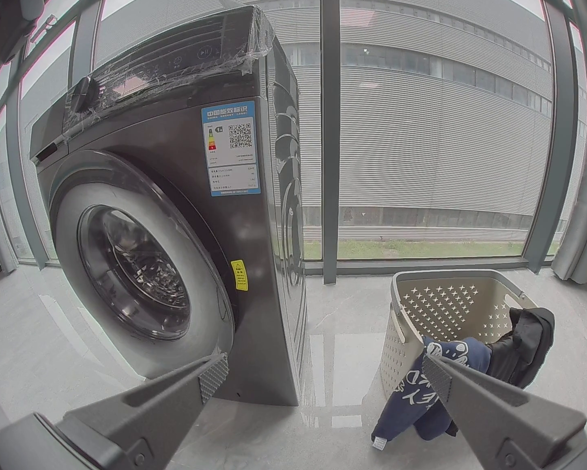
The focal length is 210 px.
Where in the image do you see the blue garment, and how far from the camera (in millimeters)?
(416, 399), 291 millimeters

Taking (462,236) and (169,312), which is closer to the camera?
(169,312)

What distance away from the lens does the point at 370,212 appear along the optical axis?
3.483ft

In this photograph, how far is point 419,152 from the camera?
2.978 feet

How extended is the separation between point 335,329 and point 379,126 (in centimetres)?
93.5

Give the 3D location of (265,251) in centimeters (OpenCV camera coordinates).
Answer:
(-3.9, 2.2, 29.3)

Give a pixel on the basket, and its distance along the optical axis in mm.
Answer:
(450,303), 514 mm

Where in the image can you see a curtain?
[586,182]

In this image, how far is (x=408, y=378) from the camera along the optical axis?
0.299m

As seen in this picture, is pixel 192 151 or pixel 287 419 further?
pixel 287 419

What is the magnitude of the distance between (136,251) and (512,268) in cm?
192.1

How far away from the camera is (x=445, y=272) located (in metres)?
0.486

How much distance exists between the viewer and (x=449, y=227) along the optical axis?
1.034 metres

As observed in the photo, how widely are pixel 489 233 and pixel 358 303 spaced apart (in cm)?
100.4

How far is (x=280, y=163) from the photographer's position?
327mm

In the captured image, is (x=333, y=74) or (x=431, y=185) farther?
(x=431, y=185)

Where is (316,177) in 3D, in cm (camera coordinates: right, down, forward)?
(10.5, -27.1, 97.7)

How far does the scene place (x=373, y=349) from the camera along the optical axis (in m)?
0.663

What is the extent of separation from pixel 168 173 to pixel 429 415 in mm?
691

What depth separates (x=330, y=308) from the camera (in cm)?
89.6
